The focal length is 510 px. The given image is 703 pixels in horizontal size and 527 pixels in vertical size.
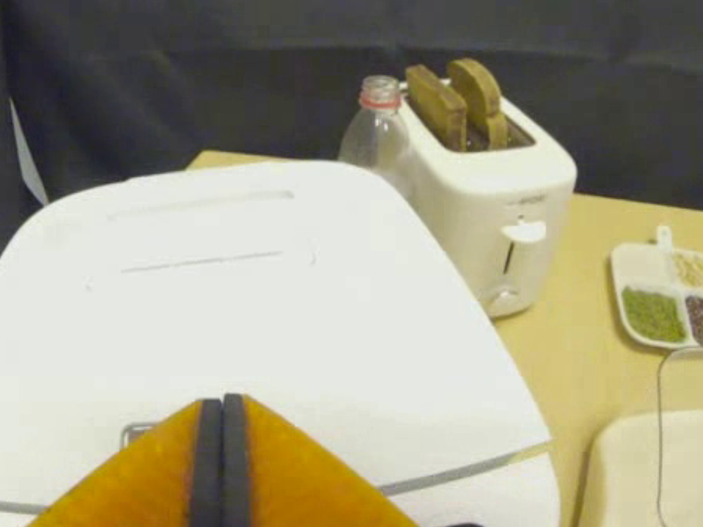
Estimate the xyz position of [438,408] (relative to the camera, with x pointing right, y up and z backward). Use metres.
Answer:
(0.036, -0.063, -0.186)

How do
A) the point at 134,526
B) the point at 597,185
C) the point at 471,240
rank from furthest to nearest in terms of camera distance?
the point at 597,185 → the point at 471,240 → the point at 134,526

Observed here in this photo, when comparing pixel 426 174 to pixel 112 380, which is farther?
pixel 426 174

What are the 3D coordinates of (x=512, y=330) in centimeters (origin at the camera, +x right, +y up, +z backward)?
(17.0, -8.1, -50.2)

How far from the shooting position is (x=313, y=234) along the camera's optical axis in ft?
0.861

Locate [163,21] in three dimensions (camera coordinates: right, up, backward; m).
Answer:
(-0.255, 0.395, -0.603)

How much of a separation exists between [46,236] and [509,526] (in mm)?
271

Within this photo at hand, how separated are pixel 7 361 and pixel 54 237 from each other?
89 mm

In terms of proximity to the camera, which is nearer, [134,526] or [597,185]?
[134,526]

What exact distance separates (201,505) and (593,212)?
0.687 metres

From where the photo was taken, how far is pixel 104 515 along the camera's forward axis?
90 millimetres

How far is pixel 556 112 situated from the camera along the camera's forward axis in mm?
665

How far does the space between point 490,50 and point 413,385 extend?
588mm

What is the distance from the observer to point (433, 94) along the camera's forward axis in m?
0.464

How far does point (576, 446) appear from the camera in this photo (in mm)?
388

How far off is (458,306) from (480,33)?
54.0cm

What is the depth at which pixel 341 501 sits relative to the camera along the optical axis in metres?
0.108

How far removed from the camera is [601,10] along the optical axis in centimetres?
55.3

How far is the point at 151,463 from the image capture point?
11.7 centimetres

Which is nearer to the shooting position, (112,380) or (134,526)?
(134,526)

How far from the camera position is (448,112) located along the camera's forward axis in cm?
44.0

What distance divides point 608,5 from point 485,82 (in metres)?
0.339

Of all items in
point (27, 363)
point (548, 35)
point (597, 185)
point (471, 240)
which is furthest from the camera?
point (597, 185)
